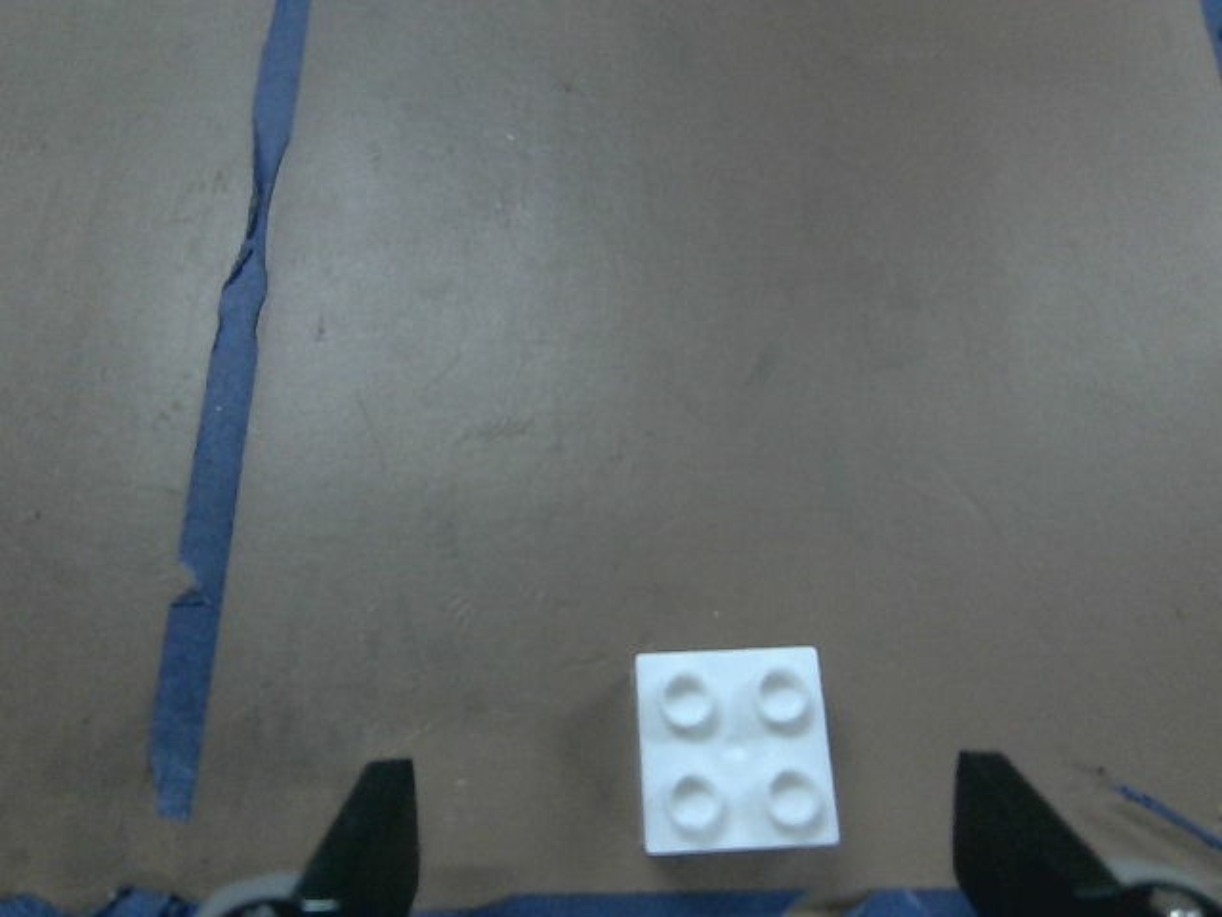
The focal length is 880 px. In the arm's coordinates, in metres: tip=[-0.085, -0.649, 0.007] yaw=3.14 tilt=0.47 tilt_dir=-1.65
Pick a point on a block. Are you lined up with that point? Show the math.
Block: pixel (736, 763)
Where the gripper would land: (682, 784)
Offset right in the image ≈ 0.007 m
Offset up in the image ≈ 0.003 m
Image right, in the arm's axes = (cos(yaw), sin(yaw)) = (cos(3.14), sin(3.14)) = (-1.000, 0.002)
Image up, in the arm's axes = (-sin(yaw), cos(yaw)) = (-0.002, -1.000)
Move = offset right * image right + offset up * image up = 0.007 * (-1.000, 0.002) + 0.003 * (-0.002, -1.000) = (-0.007, -0.003) m
Goal = tip + move = (-0.085, -0.649) + (-0.007, -0.003) = (-0.092, -0.652) m
Length of the move = sqrt((-0.007)^2 + (-0.003)^2) = 0.008 m
Lined up (within 0.02 m)? 0.008 < 0.02, so yes
